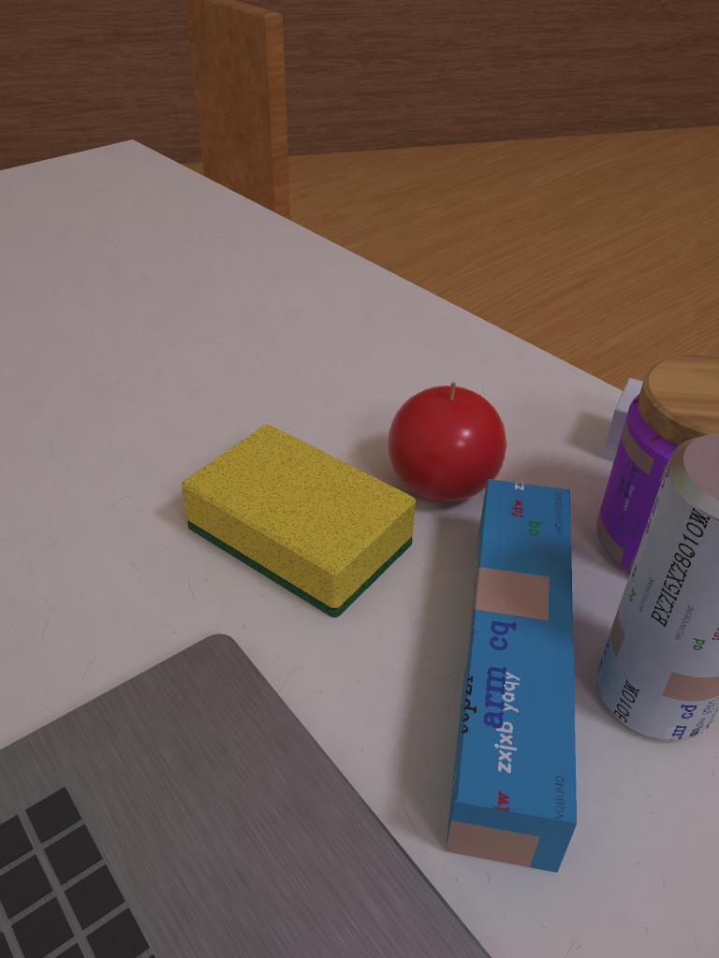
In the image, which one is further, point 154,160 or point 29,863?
point 154,160

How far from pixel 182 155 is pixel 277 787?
10.070 feet

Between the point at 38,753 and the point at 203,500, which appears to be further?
the point at 203,500

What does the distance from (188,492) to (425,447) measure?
128 millimetres

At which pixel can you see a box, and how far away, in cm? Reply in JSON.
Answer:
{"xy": [518, 686], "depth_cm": 32.8}

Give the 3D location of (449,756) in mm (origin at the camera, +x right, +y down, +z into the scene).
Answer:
(39, 119, 348)

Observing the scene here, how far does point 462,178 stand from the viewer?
2.975 m

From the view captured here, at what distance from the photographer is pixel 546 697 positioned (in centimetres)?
32.4

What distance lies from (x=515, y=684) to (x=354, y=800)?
0.079m

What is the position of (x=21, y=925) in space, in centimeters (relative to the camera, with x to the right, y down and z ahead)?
(-11.7, 15.5, 28.2)

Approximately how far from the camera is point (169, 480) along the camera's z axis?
1.581ft

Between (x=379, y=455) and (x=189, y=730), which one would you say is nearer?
(x=189, y=730)

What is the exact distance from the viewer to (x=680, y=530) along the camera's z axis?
288mm

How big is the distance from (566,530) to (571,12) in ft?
10.693

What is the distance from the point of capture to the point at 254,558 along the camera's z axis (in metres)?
0.421

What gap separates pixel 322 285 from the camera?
0.672 metres

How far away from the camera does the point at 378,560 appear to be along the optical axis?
415 millimetres

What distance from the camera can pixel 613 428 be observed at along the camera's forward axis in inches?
19.20
